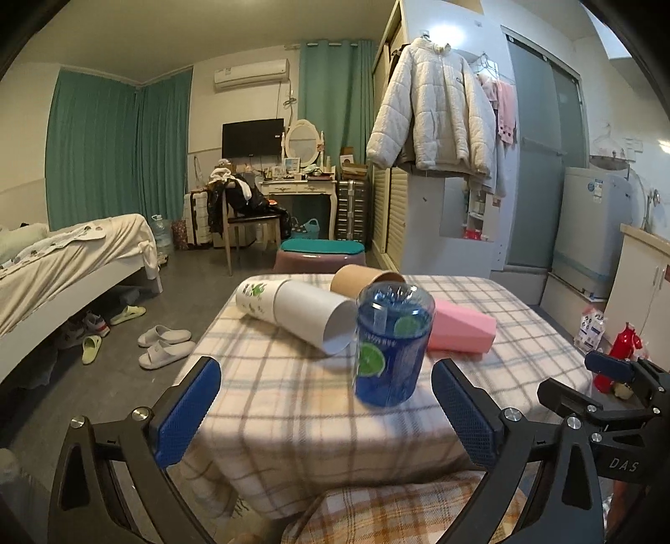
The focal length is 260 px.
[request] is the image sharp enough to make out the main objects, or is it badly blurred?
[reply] It's sharp enough, the main objects are easy to make out.
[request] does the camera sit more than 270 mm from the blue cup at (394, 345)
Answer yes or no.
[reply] no
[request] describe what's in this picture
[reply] A wide-angle view of a lived-in room with a plaid-covered table holding paper cups, a blue bottle-like container and a pink object, gripper jaws in the foreground, and a bed, a desk and a hanging white jacket behind.
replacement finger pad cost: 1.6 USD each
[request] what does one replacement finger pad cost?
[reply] One replacement finger pad costs 1.6 USD.
